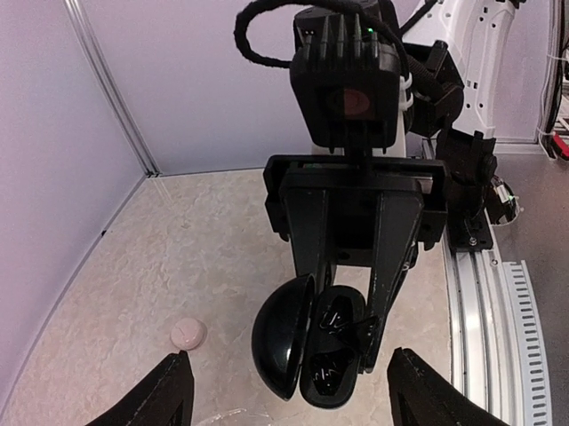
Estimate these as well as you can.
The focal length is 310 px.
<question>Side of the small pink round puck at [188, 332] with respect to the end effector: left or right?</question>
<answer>left</answer>
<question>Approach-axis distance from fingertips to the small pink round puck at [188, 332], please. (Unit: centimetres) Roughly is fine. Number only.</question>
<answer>23</answer>
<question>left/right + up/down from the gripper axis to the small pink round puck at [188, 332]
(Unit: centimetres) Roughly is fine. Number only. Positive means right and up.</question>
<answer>-14, -24</answer>
